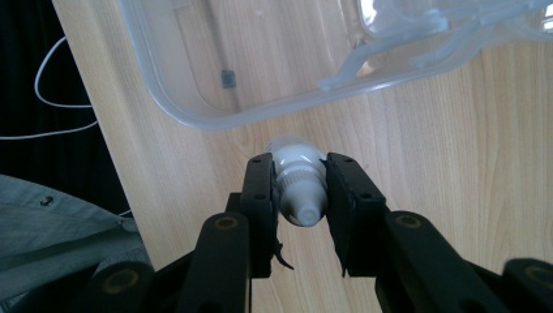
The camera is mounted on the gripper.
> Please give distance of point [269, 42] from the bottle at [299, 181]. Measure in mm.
179 mm
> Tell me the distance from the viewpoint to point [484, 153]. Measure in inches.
10.8 in
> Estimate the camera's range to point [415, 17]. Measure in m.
0.245 m
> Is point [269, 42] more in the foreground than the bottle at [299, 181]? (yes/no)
no
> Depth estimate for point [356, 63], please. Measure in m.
0.248 m
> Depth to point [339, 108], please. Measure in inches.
10.0 in
